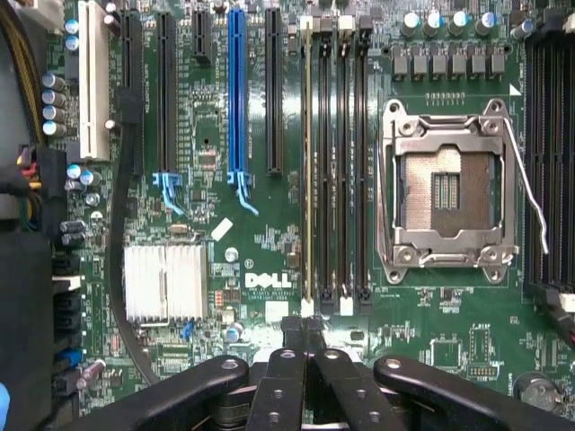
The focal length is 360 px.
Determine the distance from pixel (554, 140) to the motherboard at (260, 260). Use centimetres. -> Roughly 17.6 centimetres in a straight line.
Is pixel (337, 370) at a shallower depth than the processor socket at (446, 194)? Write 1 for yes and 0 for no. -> 1
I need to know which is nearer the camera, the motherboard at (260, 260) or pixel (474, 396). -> It's pixel (474, 396).
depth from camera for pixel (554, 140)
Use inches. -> Pixel (554, 140) sits about 7.5 inches away.
